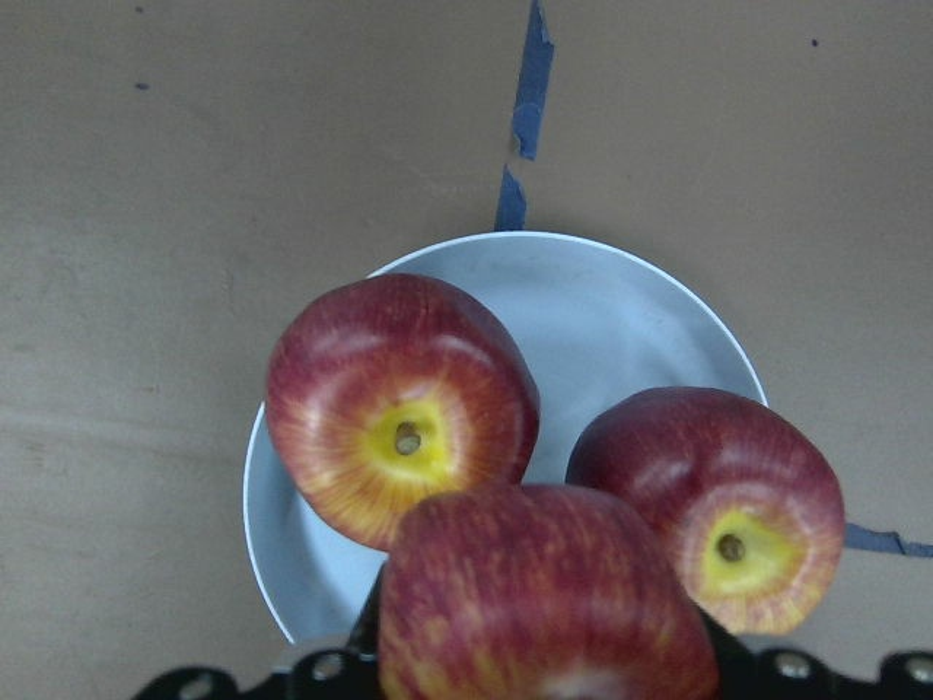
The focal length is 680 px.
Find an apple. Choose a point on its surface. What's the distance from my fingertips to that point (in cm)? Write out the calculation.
Where the fingertips would meet: pixel (519, 596), depth ≈ 16.0 cm
Apple: pixel (403, 393), depth ≈ 17.2 cm
Ahead = object depth − fingertip depth = 17.2 − 16.0 = 1.2 cm
Right of the fingertips ≈ -2.9 cm
Down from the fingertips ≈ -4.7 cm
Distance = √(ahead² + right² + down²) = √(1.2² + (-2.9)² + (-4.7)²) = 5.7 cm
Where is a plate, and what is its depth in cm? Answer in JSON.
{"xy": [604, 327], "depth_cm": 23.7}
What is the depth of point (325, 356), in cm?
17.2
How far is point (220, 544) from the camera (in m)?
0.25
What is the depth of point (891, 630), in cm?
27.1
